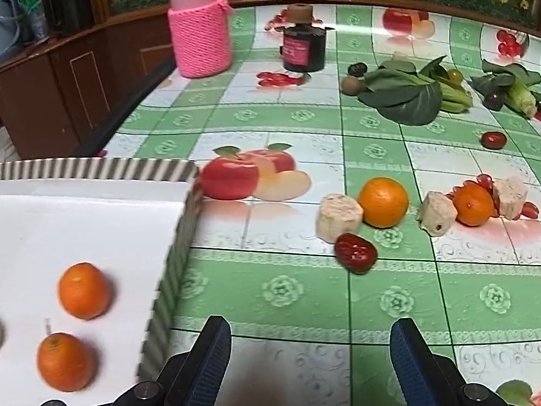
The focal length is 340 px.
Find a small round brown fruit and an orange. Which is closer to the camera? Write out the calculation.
Small round brown fruit: at (352, 84), depth ≈ 35.5 cm
Orange: at (383, 197), depth ≈ 21.6 cm
Depths: 21.6 < 35.5
Closer to the camera: orange
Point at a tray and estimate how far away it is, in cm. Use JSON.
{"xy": [45, 203], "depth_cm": 22.4}
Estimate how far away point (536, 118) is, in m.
0.378
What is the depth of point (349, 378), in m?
0.164
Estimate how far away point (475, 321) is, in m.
0.185
